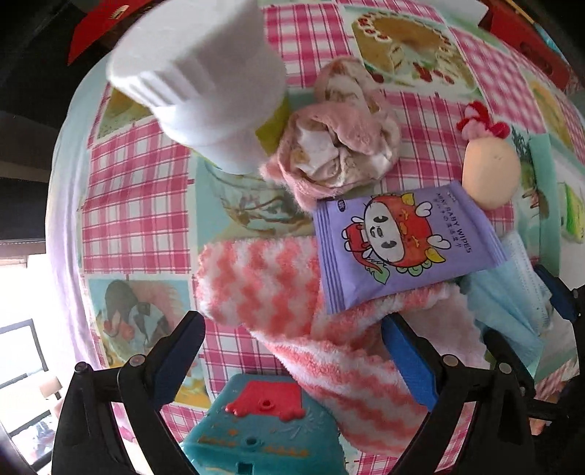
Need to know if point (431, 364) is further from the camera than the pink striped sock @ (293, 292). no
What's the z-distance of point (288, 333) from the camera? 10.5 centimeters
Estimate how far the pink striped sock @ (293, 292) lies from point (214, 212) in the physical scene. 7.1 centimeters
So how far away from us is point (145, 363) in this picture? 6.2 centimeters
What's farther from the viewpoint: point (129, 348) or point (215, 295)? point (129, 348)
Is point (214, 212) farther from the camera than point (331, 147)? yes
